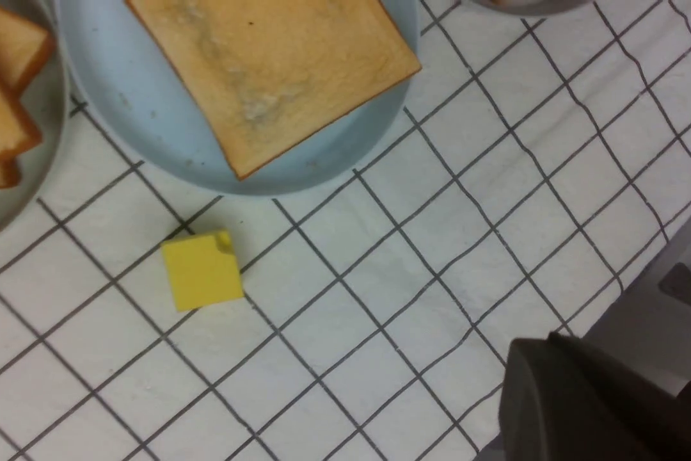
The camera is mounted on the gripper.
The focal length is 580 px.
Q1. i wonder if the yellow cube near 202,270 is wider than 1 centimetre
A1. yes

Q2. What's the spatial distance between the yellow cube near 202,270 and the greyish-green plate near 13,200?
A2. 10.4 centimetres

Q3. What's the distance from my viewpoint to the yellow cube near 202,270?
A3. 29.4 centimetres

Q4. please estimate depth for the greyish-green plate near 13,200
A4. 29.9 centimetres

